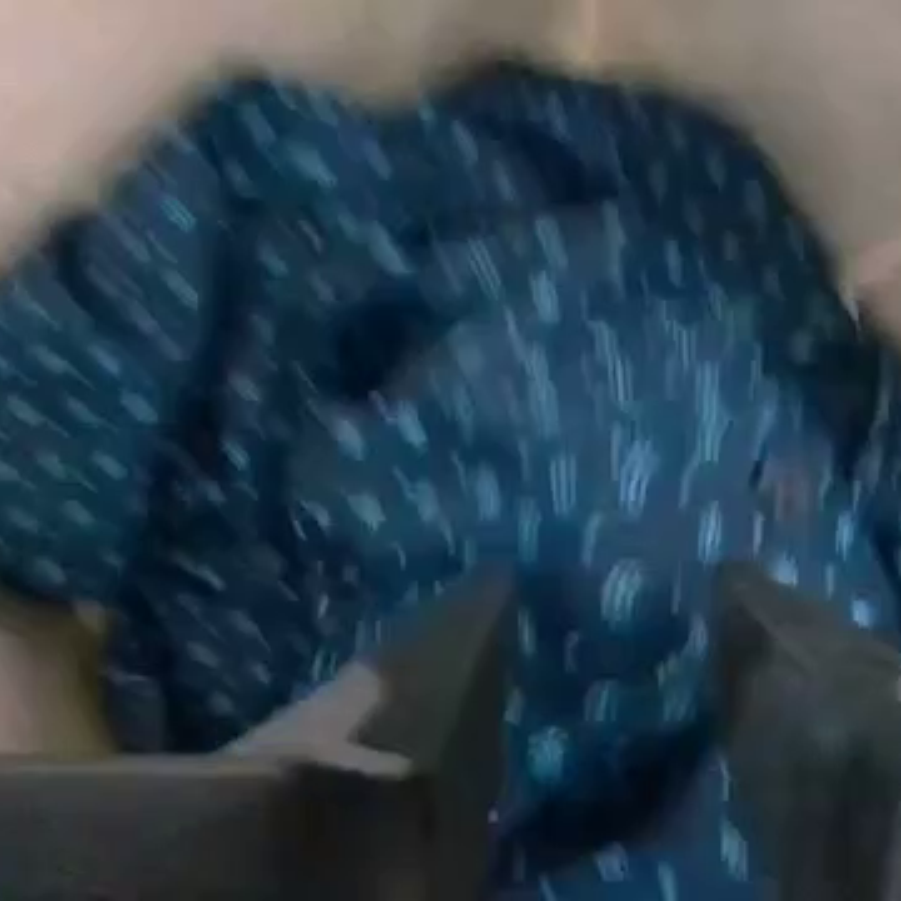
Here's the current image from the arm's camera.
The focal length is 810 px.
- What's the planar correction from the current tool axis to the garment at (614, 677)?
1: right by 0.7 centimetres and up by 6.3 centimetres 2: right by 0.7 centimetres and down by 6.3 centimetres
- 2
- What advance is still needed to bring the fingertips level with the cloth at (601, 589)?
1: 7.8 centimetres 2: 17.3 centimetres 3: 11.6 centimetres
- 1
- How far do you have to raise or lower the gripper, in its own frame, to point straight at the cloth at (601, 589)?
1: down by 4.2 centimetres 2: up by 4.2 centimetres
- 1
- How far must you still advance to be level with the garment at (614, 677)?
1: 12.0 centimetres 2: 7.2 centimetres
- 2
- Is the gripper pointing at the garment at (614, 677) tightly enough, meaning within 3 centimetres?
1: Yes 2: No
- 2
